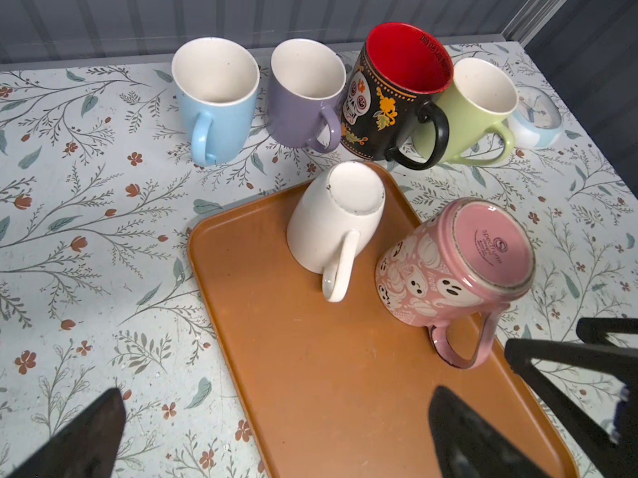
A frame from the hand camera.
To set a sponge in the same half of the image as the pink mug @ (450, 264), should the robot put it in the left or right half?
right
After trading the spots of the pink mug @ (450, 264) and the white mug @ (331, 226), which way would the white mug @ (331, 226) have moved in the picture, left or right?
right
